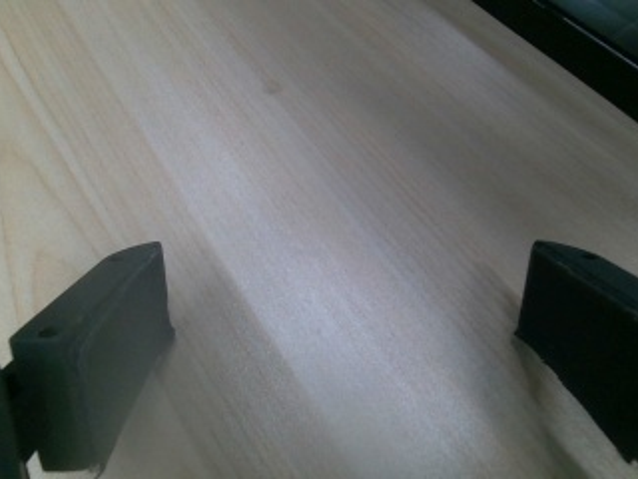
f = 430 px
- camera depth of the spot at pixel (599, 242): 4 inches.
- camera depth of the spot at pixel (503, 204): 5 inches.
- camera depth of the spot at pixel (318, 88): 5 inches.
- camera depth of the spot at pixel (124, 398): 3 inches.
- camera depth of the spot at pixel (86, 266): 4 inches.
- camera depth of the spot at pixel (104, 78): 5 inches.
